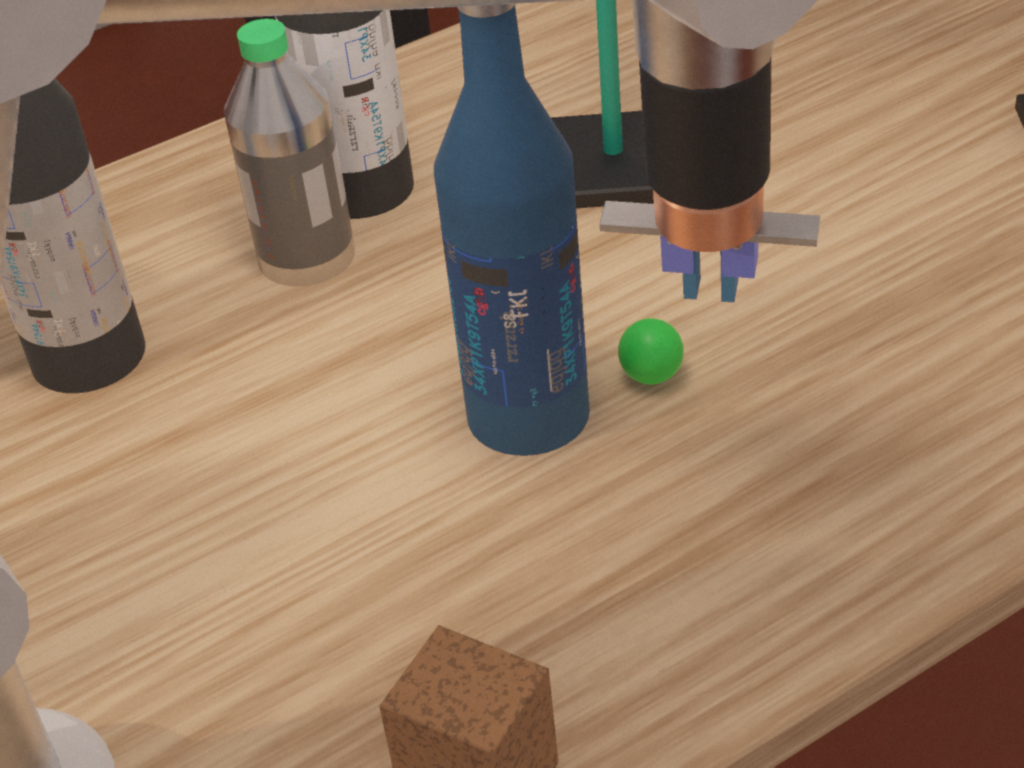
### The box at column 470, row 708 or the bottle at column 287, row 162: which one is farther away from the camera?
The bottle.

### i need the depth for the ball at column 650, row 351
1023 mm.

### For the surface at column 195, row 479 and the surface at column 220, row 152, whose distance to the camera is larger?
The surface at column 220, row 152.

